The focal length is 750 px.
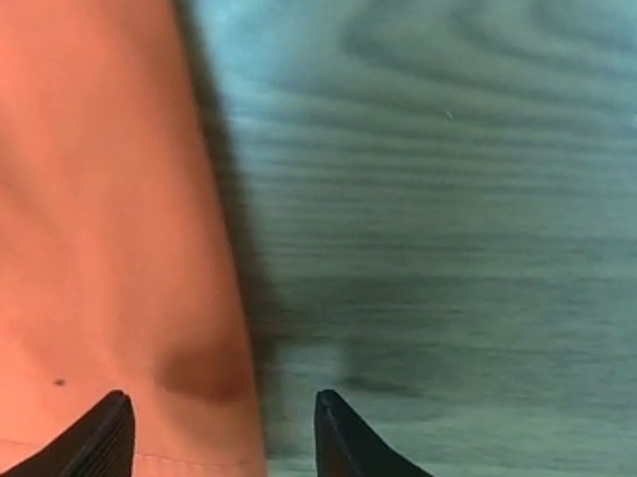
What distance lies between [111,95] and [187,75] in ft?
0.045

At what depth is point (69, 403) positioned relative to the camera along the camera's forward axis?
16.3 centimetres

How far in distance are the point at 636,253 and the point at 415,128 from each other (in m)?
0.040

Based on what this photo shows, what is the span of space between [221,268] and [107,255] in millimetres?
23

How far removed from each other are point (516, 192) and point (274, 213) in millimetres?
41

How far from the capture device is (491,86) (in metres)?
0.114

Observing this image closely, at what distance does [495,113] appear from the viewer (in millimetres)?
116

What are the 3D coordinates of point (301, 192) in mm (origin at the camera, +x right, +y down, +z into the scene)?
(-3, -8, 131)

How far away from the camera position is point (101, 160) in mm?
132

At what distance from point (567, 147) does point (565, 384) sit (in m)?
0.047

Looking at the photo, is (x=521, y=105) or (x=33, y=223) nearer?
(x=521, y=105)

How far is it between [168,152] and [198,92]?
1.1 centimetres

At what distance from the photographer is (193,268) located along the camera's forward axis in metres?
0.136

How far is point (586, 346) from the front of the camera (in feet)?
0.440

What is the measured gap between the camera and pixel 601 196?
11.9 centimetres

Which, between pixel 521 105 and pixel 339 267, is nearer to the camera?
pixel 521 105

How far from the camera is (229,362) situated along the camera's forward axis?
0.475ft

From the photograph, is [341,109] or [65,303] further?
[65,303]

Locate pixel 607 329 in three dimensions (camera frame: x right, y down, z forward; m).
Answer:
(0.049, 0.016, 0.131)

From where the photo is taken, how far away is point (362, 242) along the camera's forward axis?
13.4cm

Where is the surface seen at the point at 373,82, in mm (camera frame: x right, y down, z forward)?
(8, -24, 118)
